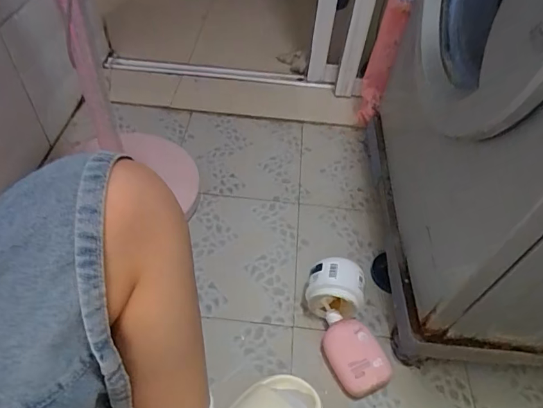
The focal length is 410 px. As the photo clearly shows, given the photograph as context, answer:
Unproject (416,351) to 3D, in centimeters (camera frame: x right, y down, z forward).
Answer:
(24.0, 24.5, 67.4)

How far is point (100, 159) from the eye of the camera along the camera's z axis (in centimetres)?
30.4

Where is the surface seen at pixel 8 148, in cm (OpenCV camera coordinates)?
(-66.1, -13.8, 102.8)

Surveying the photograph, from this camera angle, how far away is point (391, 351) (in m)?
0.724

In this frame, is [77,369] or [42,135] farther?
[42,135]

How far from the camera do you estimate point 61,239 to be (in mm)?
283

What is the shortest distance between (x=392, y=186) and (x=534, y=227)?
44.3cm

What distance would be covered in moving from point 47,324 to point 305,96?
3.332ft

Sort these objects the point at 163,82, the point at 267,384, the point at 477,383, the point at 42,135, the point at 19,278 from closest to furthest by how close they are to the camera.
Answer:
the point at 19,278
the point at 267,384
the point at 477,383
the point at 42,135
the point at 163,82

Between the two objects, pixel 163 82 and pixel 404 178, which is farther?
pixel 163 82

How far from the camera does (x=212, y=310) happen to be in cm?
75.1

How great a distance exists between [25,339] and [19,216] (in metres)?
0.088

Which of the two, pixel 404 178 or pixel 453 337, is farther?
pixel 404 178

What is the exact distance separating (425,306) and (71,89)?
93.5 cm

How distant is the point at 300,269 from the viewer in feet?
2.682

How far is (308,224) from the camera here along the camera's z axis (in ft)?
2.956

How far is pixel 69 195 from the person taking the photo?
0.288 meters

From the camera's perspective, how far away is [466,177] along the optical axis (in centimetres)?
55.5

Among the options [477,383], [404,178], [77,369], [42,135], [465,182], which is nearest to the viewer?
[77,369]

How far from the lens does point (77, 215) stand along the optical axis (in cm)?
28.3

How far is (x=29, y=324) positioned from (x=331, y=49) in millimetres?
1132

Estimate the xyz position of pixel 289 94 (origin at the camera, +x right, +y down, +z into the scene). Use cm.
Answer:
(4.9, -30.9, 119.1)

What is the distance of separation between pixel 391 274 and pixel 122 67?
1.011 meters
